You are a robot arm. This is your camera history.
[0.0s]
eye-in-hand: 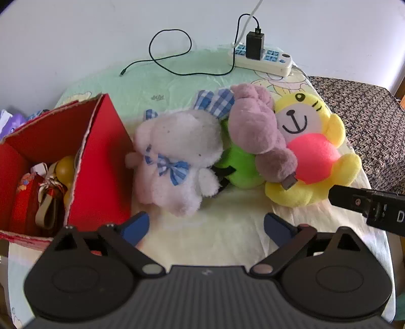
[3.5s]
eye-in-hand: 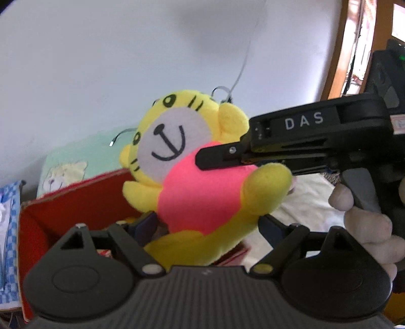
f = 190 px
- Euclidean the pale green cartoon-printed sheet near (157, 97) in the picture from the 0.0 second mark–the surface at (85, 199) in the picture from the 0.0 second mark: 0.307 m
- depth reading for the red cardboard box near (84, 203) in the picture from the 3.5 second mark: 0.238 m
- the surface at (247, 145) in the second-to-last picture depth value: 0.175 m
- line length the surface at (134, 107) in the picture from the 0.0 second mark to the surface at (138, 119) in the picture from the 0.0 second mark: 0.050 m
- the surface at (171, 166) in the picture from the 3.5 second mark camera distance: 0.147 m
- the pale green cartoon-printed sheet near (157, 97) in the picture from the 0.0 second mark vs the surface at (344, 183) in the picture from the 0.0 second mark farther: the pale green cartoon-printed sheet near (157, 97) in the picture from the 0.0 second mark
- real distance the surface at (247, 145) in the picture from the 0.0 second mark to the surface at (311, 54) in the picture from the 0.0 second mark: 0.649 m
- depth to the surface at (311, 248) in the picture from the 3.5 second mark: 0.084 m
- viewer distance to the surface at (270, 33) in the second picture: 0.654 m
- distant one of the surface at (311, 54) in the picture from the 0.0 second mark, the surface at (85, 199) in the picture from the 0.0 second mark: the surface at (311, 54) in the picture from the 0.0 second mark
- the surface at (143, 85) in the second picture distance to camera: 0.547 m
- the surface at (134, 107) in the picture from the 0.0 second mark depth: 0.384 m
